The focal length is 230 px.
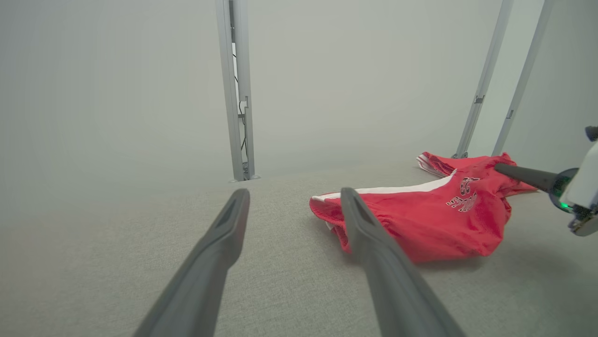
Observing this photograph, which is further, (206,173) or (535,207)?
(206,173)

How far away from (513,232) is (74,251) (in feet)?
1.961

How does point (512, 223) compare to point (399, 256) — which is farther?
point (512, 223)

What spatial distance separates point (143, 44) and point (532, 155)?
52.17 inches

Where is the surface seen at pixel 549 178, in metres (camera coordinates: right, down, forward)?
(0.292, 0.001, 0.249)

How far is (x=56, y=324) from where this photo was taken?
0.617ft

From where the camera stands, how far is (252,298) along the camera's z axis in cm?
21.9

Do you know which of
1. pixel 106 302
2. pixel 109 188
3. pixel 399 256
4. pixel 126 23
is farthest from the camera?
pixel 109 188

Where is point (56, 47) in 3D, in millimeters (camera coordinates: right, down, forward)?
(-529, -284, 465)

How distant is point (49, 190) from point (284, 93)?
691 mm

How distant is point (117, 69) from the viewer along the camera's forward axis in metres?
0.524

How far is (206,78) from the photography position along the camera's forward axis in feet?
1.965

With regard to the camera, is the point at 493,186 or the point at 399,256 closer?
the point at 399,256

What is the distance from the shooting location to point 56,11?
17.37 inches

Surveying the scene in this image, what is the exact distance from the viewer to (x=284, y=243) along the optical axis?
288 mm

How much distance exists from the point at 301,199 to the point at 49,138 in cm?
64.1

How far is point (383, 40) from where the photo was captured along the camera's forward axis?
2.369 feet

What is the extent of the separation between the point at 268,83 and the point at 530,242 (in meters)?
0.664

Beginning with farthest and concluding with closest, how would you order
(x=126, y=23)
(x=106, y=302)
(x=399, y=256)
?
(x=126, y=23), (x=106, y=302), (x=399, y=256)

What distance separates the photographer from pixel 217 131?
0.665m

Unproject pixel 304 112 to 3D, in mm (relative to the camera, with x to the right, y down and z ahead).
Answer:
(20, -213, 743)

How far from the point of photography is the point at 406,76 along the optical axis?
803 millimetres

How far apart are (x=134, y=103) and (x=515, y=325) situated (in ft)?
2.597
